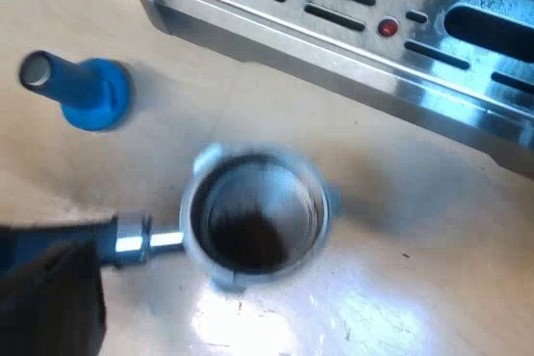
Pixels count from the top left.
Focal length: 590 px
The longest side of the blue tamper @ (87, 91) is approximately 7.3 cm.
